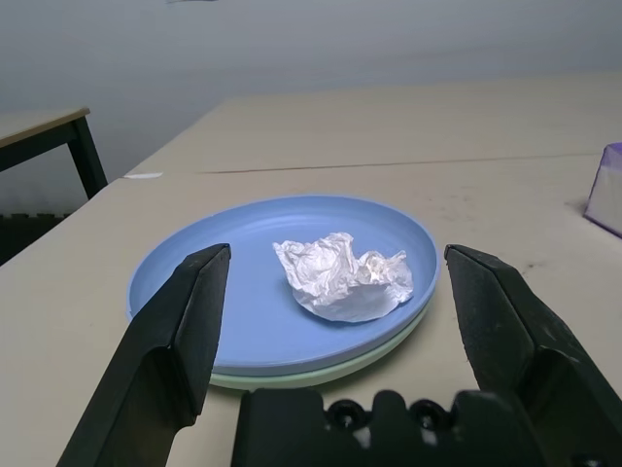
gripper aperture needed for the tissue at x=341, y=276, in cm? about 6.5 centimetres
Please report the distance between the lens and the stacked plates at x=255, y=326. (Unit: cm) about 22.7 centimetres
